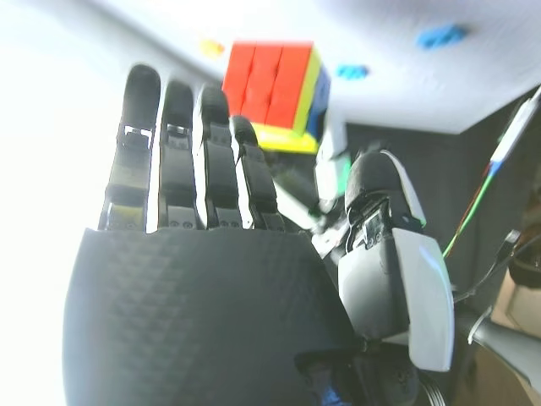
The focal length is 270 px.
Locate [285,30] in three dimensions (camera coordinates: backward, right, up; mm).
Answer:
(-358, 18, 256)

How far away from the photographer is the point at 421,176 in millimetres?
1003

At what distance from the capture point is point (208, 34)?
409mm

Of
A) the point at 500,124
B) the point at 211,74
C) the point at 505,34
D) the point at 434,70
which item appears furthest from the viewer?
the point at 500,124

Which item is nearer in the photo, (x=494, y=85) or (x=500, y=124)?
(x=494, y=85)

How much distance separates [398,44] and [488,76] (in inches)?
6.45

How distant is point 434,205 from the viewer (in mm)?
1028

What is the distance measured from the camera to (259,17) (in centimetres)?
33.5

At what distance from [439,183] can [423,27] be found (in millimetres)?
855

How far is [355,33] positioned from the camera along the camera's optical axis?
0.334 meters

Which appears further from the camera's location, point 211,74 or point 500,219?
point 500,219

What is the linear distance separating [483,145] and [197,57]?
40.79 inches

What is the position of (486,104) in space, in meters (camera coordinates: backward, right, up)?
(-0.497, 0.416, 0.220)

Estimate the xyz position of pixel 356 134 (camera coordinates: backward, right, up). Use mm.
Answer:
(-980, 309, 304)

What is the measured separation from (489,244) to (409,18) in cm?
107.8

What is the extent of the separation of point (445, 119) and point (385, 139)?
32.4 centimetres

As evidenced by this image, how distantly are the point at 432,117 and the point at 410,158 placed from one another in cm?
35.6

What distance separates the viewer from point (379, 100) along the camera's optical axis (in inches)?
23.50

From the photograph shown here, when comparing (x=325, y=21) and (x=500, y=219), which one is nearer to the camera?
(x=325, y=21)

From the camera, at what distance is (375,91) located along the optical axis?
0.543 metres

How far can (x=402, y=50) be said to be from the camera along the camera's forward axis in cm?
35.3

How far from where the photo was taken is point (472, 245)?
1.035m

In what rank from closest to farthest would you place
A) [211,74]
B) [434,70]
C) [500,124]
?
1. [434,70]
2. [211,74]
3. [500,124]
